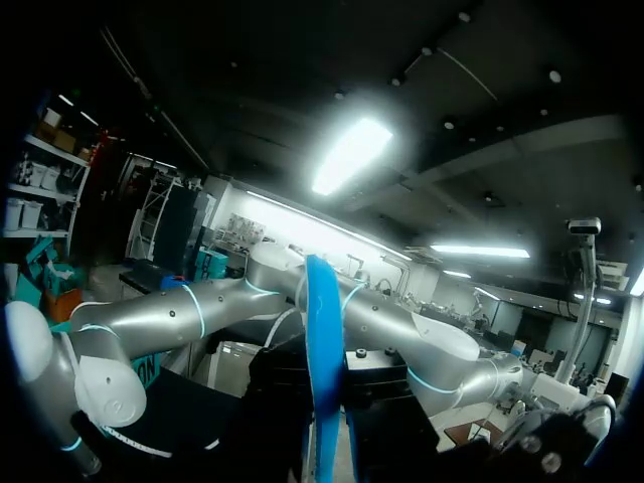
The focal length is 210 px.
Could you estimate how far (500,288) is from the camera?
14.696ft

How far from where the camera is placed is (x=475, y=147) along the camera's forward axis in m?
1.394

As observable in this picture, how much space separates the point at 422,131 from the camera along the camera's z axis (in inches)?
71.52

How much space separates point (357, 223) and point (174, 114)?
15.185ft

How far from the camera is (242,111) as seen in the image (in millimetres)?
2523

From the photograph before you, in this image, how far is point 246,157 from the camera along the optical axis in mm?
4274

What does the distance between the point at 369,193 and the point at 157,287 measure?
11.026ft

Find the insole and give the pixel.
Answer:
[324, 363]

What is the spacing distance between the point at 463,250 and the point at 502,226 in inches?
34.92

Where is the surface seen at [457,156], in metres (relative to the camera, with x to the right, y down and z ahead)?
(1.188, -0.904, 1.648)

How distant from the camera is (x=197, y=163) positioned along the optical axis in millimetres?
4080

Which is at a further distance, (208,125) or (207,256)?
(208,125)

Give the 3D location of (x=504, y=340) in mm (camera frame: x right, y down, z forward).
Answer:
(2956, 1560, 2536)

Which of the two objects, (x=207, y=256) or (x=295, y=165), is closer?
(x=207, y=256)

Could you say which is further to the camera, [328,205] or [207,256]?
[328,205]

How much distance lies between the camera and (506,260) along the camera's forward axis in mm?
3216

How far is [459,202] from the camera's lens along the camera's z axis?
2.715 metres

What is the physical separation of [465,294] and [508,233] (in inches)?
100.87
